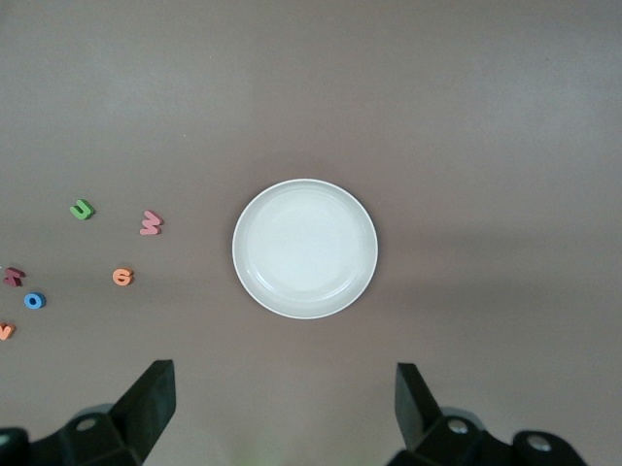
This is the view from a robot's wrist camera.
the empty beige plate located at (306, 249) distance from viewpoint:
53.3cm
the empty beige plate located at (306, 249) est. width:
19.8cm
